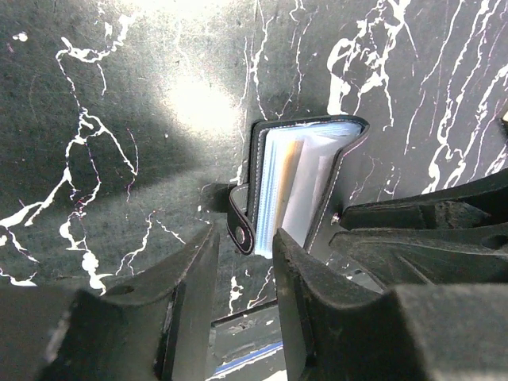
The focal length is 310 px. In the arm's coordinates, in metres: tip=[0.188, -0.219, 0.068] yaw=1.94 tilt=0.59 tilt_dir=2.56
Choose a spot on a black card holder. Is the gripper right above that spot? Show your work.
Black card holder: at (244, 196)
Going straight down, the gripper lands at: (204, 184)
Offset right in the image: about 0.027 m
Offset up in the image: about -0.015 m
Image right, in the arm's axes = (cos(yaw), sin(yaw)) = (cos(1.94), sin(1.94)) = (-0.361, 0.933)
Image up, in the arm's axes = (-sin(yaw), cos(yaw)) = (-0.933, -0.361)
Move = offset right * image right + offset up * image up = 0.027 * (-0.361, 0.933) + (-0.015) * (-0.933, -0.361) = (0.004, 0.031) m
Target = tip + move = (0.188, -0.219) + (0.004, 0.031) = (0.192, -0.188) m
Distance to move = sqrt(0.004^2 + 0.031^2) = 0.031 m
Lined up (within 0.02 m)? 0.031 >= 0.02, so no
